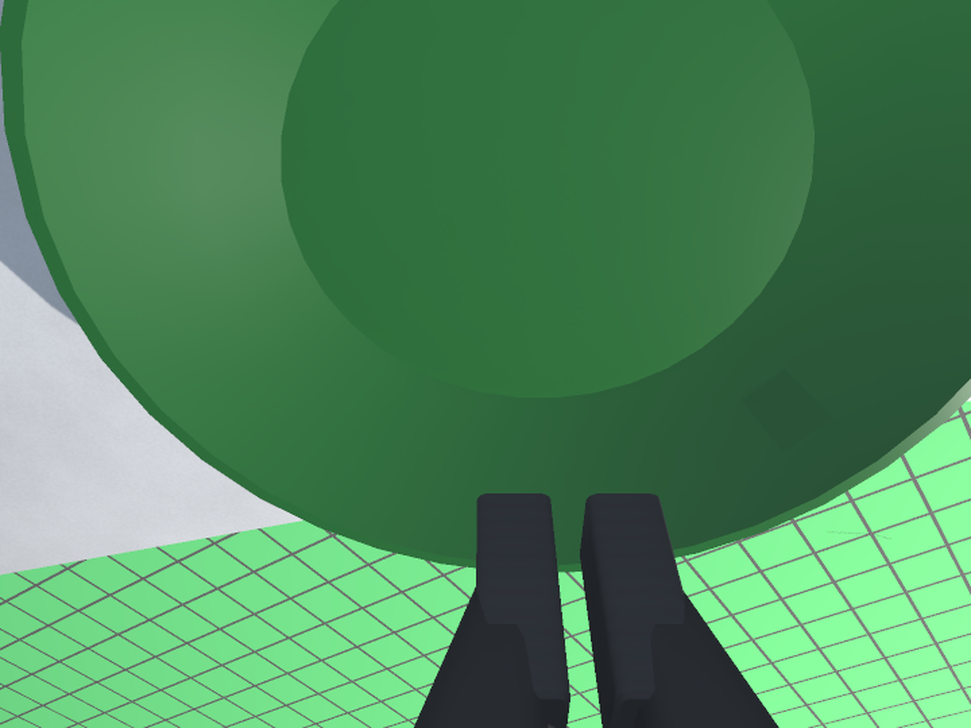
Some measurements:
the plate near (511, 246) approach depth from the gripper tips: 74 millimeters
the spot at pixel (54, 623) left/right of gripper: left
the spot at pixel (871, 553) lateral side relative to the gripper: right
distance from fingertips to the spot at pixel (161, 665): 224 millimeters
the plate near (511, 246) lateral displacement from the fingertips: left by 4 millimeters
